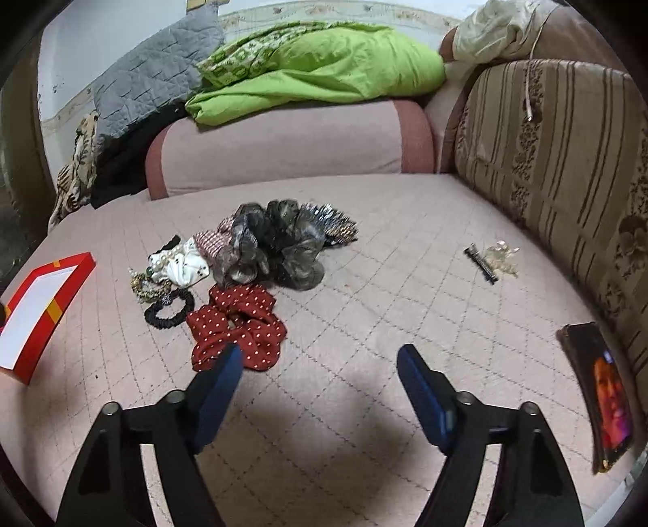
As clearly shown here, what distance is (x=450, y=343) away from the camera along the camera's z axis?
17.8 cm

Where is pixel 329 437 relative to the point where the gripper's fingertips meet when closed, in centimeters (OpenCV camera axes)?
(0.5, 6.4, 0.6)

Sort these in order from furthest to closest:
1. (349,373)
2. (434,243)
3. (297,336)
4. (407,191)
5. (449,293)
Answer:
(407,191), (434,243), (449,293), (297,336), (349,373)

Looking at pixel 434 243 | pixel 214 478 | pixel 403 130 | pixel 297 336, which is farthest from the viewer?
pixel 403 130

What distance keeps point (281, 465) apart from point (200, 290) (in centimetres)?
20.1

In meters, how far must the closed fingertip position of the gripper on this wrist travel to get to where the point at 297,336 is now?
0.078

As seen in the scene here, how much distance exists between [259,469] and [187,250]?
0.826ft

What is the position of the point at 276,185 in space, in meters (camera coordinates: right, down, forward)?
(-0.089, -0.193, 0.485)

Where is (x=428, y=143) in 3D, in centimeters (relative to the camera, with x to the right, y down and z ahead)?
(27.7, -34.7, 52.3)

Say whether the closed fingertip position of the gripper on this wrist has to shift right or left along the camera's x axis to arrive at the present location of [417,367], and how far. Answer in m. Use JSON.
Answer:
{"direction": "right", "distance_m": 0.038}

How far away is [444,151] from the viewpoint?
52.4 centimetres

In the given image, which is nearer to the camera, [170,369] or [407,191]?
[170,369]

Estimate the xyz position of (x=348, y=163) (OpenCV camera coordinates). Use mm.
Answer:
(67, -274, 543)

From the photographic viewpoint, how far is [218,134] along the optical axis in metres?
0.503

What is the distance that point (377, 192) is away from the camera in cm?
42.6

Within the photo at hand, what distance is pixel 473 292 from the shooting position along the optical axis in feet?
0.732

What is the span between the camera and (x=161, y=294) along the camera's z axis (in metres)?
0.241

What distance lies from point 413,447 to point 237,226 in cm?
20.9

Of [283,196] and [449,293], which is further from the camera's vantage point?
[283,196]

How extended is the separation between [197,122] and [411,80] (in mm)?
558

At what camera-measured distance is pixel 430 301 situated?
220 mm

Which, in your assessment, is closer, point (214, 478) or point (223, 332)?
point (214, 478)

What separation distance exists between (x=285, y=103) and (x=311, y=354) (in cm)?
58.5

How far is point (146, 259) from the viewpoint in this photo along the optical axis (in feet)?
1.016

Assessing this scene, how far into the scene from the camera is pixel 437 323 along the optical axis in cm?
19.8

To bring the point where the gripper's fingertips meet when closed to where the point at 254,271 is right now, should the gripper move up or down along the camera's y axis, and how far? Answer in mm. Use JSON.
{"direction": "up", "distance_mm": 43}

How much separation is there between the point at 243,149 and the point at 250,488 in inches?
24.32
